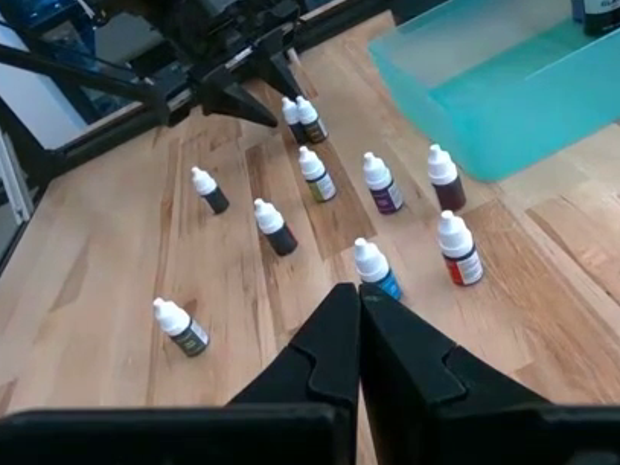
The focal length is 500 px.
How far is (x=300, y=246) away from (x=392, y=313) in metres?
0.29

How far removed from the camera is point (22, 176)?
2.409 feet

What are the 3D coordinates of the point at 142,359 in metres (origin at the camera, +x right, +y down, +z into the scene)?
(-0.121, 0.091, 0.359)

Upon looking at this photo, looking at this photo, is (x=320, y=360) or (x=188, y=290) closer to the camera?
(x=320, y=360)

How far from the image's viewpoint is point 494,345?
0.833 ft

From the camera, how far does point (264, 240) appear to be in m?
0.41

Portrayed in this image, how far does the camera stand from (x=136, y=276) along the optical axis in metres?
0.45

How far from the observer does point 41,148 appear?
0.74 meters

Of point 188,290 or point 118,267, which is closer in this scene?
point 188,290

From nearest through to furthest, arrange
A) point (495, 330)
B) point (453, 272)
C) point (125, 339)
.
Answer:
point (495, 330), point (453, 272), point (125, 339)

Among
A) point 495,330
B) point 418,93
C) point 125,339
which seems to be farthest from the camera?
point 125,339

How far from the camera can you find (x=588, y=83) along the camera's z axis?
0.995 feet

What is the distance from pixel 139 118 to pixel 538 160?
59.4 cm

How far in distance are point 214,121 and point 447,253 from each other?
1.523ft

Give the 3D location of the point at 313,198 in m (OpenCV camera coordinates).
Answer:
(0.003, -0.029, 0.419)

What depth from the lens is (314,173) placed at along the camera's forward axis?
0.40 metres

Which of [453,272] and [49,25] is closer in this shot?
[453,272]

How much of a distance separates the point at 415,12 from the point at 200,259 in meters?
0.41

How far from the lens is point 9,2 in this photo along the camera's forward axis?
10.314ft

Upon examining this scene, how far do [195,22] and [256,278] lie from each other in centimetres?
25.1

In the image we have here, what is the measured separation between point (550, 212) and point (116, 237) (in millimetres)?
418

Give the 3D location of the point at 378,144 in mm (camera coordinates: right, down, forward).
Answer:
(62, -80, 442)

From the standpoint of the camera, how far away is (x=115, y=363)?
36.8 cm
